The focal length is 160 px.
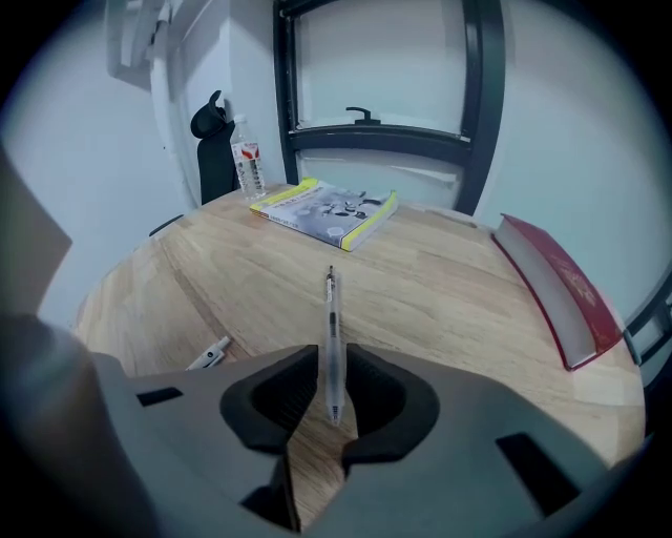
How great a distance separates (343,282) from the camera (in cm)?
17.0

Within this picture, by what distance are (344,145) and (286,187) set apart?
41.6 centimetres

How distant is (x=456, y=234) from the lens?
0.241 m

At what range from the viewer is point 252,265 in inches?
7.71

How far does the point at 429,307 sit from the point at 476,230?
10.15 inches

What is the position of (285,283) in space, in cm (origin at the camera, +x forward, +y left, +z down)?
(17.2, 5.3, 1.8)

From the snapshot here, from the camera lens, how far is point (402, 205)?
332 millimetres

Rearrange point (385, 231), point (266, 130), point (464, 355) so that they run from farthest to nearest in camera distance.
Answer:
point (266, 130), point (385, 231), point (464, 355)

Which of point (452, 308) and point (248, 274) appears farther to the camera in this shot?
point (248, 274)

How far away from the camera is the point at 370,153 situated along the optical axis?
63.7 centimetres

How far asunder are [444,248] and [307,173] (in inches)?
37.08

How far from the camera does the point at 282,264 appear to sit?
19.5 centimetres

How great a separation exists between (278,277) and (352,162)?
774 millimetres

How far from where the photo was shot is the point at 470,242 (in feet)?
0.733

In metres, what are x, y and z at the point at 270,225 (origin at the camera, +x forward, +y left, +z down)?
(0.276, 0.115, -0.077)

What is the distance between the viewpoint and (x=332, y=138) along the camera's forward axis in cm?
64.0

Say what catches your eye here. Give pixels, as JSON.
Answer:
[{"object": "water bottle", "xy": [247, 158]}]

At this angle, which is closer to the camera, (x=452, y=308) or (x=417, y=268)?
(x=452, y=308)
